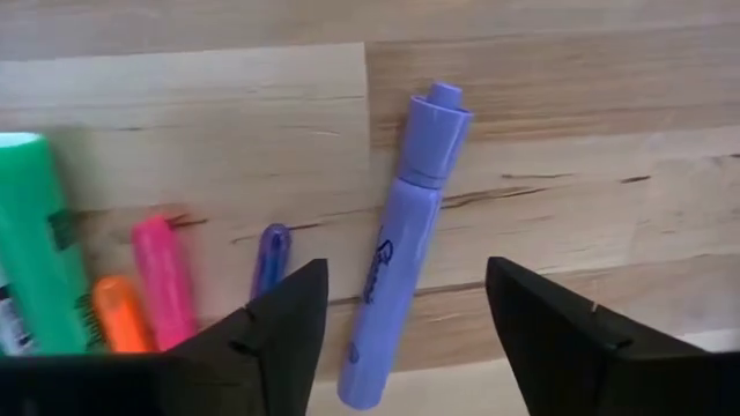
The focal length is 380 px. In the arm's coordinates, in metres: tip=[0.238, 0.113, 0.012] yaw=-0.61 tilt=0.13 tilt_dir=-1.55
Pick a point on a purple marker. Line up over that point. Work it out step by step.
Purple marker: at (402, 242)
Going straight down, the gripper lands at: (404, 240)
Error right in the image: about -0.001 m
Error up in the image: about -0.001 m
Image right, in the arm's axes = (cos(yaw), sin(yaw)) = (cos(-0.61), sin(-0.61)) = (0.820, -0.573)
Image up, in the arm's axes = (-sin(yaw), cos(yaw)) = (0.573, 0.820)
Move = error right * image right + error up * image up = -0.001 * (0.820, -0.573) + (-0.001) * (0.573, 0.820) = (-0.001, 0.000) m
Goal = tip + move = (0.238, 0.113) + (-0.001, 0.000) = (0.237, 0.113) m
Length of the move = sqrt((-0.001)^2 + 0.000^2) = 0.001 m
Lined up before the move (within 0.02 m)? 0.001 < 0.02, so yes
